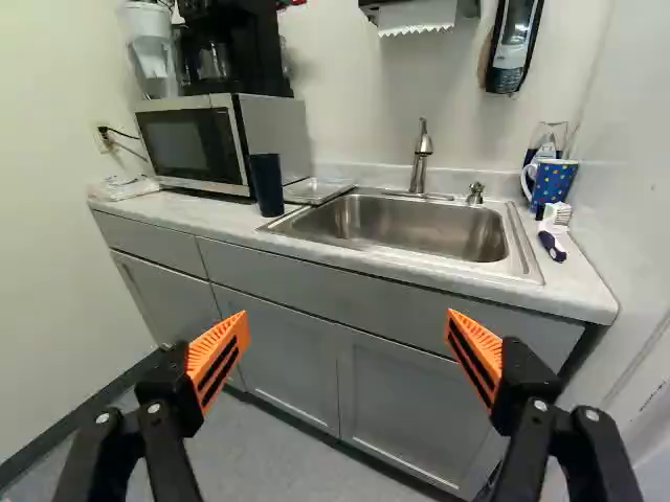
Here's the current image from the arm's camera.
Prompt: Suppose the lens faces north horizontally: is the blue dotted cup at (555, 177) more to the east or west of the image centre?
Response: East.

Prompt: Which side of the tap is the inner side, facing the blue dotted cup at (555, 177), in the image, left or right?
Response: Right.

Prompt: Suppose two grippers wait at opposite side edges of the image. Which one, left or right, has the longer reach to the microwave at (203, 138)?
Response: Right.

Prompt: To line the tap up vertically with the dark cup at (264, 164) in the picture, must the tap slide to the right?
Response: No.

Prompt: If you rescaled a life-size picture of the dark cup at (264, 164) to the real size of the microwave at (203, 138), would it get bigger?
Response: Yes.

